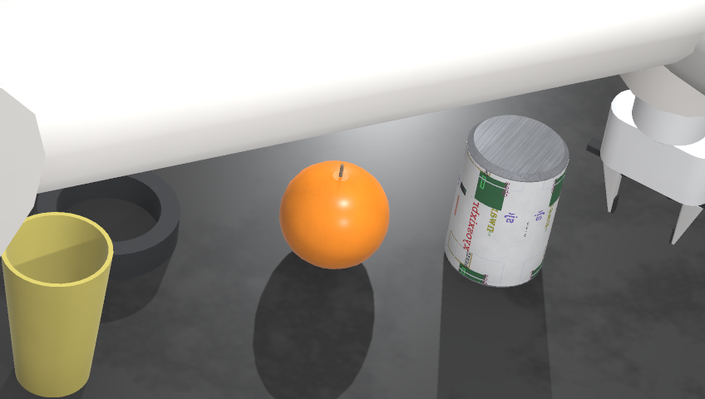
How far does the can at x=505, y=200 lie from the point of view of this shot (metres)? Round it. 1.4 m.
Quick one: depth of the cup at x=56, y=310 (metres)? Round it. 1.2 m.
Where along the depth axis is the point at x=696, y=285, counting from the camera (metres)? Round it. 1.4 m.
What depth does the camera see the point at x=110, y=221 at (metres)? Round it. 1.4 m.
What's the camera's distance to the point at x=342, y=241 (metres)? Round it. 1.4 m.
I'm wondering how far the point at x=301, y=270 is from the point at x=696, y=285. Use metres. Round it. 0.3 m.
Where along the depth axis is the point at x=274, y=151, counting from the camera (metres)? Round it. 1.5 m.
